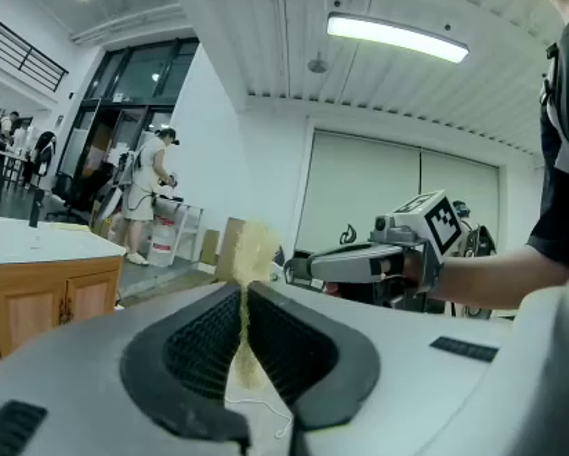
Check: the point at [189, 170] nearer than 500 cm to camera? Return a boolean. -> true
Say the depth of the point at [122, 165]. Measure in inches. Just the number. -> 70
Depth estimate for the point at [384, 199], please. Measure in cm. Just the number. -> 301
